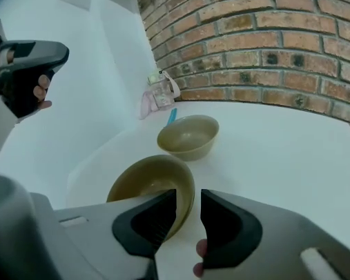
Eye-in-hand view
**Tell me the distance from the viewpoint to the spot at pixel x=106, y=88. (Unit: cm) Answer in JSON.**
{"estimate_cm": 39.4}

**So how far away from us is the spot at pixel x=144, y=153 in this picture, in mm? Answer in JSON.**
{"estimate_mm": 269}

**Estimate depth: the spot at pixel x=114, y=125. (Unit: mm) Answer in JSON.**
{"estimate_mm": 452}

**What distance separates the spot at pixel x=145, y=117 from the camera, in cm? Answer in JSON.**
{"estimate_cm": 49.7}

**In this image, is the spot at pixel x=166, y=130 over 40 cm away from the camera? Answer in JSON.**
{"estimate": false}

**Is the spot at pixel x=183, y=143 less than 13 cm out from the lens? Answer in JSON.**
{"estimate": false}

